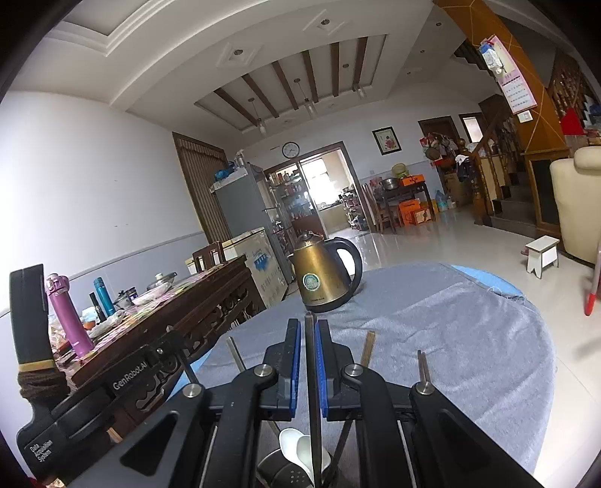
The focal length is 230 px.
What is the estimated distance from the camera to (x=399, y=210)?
3.96 metres

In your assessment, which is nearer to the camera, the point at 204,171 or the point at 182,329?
the point at 182,329

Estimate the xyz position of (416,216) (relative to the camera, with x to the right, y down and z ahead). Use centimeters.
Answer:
(200.9, -87.4, 373.1)

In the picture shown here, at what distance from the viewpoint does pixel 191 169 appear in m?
2.58

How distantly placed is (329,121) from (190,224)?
3.52 meters

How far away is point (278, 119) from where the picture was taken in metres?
3.67

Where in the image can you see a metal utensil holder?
(286, 469)

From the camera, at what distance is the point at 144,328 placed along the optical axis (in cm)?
46.7

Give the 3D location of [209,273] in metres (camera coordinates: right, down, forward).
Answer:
(-0.385, 0.035, 0.880)

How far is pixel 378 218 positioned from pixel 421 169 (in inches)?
58.58

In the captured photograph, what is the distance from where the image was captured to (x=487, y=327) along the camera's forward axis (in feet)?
1.00

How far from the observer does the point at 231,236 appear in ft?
10.36

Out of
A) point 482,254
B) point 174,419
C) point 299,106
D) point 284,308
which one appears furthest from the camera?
point 299,106

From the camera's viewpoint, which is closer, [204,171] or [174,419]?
[174,419]

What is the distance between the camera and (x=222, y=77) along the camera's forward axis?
1.80 meters

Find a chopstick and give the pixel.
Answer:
(236, 353)

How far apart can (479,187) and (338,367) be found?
11.057 feet

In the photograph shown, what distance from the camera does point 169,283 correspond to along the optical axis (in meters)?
0.91

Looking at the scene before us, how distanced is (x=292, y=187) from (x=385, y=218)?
1993mm
